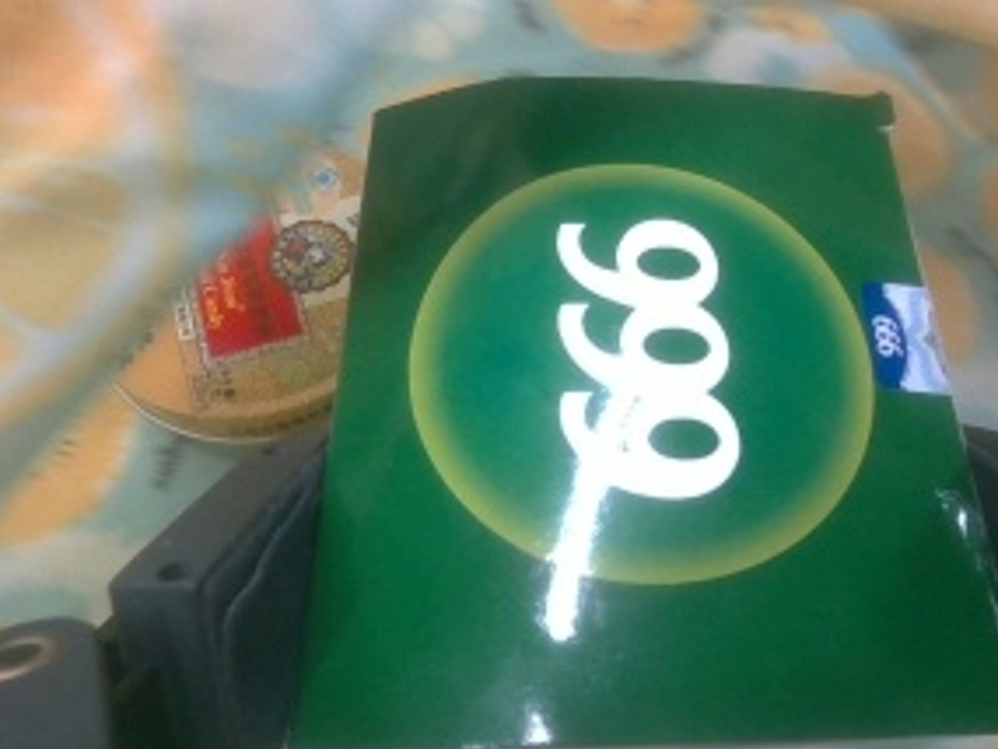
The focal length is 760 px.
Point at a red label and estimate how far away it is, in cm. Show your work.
Position in the image: (243, 302)
Edges: (196, 304), (277, 280)
Apparent size = √((277 - 196)² + (304 - 280)²) = 84 px
Physical size ≈ 1.8 cm
Depth = focal length · physical size / apparent size = 760 · 1.8 / 84 = 16.3 cm
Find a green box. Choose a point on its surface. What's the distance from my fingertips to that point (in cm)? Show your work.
Where the fingertips would meet: pixel (632, 470), depth ≈ 11.4 cm
Green box: pixel (653, 533), depth ≈ 7.1 cm
Ahead = object depth - fingertip depth = 7.1 - 11.4 = -4.3 cm
Right of the fingertips ≈ -0.2 cm
Down from the fingertips ≈ 0.3 cm
Distance = √(ahead² + right² + down²) = √((-4.3)² + (-0.2)² + 0.3²) = 4.3 cm
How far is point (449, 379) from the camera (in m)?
0.077
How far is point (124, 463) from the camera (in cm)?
15.4
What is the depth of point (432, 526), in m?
0.072
